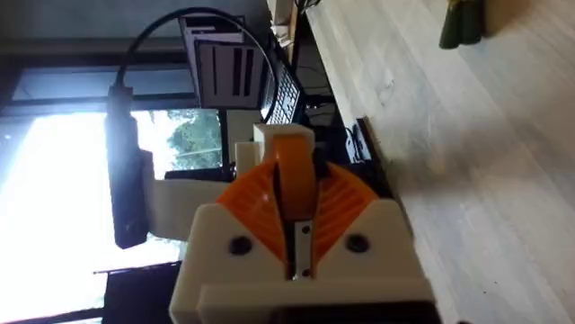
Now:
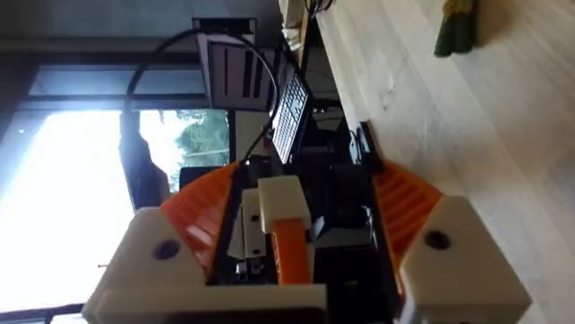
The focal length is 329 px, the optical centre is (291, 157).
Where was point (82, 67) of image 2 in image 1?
[67, 70]
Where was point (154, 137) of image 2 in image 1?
[146, 137]
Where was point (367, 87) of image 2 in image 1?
[364, 82]
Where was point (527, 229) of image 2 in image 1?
[551, 234]
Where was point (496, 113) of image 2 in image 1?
[510, 108]
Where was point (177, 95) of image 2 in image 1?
[165, 95]
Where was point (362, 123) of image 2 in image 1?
[359, 120]
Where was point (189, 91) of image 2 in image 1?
[177, 91]
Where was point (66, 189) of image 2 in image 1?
[55, 195]
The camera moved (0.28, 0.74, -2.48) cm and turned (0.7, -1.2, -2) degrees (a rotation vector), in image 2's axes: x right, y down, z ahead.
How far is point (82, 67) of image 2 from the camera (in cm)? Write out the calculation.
Same point in image 1: (67, 70)
Lens distortion: small
Corrected for the turn = (67, 70) rotated by (-0.7, 1.2, 2) degrees = (81, 68)
Shift in x = 81 - 82 = -1 px, too small to triangulate
Depth by eye: about 336.4 cm
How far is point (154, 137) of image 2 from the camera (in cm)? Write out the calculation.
Same point in image 1: (146, 137)
Lens distortion: small
Corrected for the turn = (146, 137) rotated by (-0.7, 1.2, 2) degrees = (155, 136)
Shift in x = 155 - 154 = 1 px, too small to triangulate
Depth by eye: about 349.3 cm
